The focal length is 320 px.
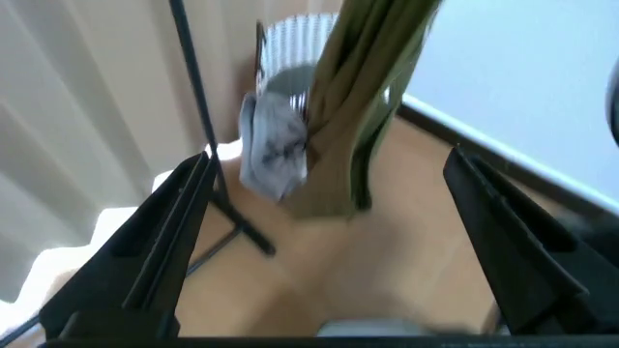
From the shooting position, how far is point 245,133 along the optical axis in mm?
575

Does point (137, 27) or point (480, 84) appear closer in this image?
point (137, 27)

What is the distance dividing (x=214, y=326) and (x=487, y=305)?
2.413ft

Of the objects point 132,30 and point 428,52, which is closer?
point 132,30

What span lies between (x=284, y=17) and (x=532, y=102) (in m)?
0.843

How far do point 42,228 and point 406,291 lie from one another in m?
0.956

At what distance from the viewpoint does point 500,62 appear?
1.025 meters

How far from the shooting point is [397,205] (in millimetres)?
1054

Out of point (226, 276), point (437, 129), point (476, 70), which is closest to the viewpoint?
point (226, 276)

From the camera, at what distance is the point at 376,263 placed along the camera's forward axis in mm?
924

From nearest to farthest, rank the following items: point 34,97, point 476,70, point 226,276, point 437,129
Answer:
point 34,97, point 226,276, point 476,70, point 437,129

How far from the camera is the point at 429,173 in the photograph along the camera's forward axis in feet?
3.764

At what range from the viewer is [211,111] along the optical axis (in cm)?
100.9

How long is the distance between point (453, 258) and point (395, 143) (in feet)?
1.558

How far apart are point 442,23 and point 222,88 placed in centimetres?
78.3

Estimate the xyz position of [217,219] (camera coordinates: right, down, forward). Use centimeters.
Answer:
(-26.7, 14.4, 97.6)

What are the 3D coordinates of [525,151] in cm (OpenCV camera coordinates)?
(77.7, -7.5, 110.6)

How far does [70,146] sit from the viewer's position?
73.1 centimetres

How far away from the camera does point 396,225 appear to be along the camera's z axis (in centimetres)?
100.7

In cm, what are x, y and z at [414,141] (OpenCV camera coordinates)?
(43.0, -12.2, 124.1)

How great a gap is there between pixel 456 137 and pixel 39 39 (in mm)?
1267

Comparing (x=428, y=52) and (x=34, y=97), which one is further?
(x=428, y=52)

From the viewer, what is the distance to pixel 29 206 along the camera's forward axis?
722 mm
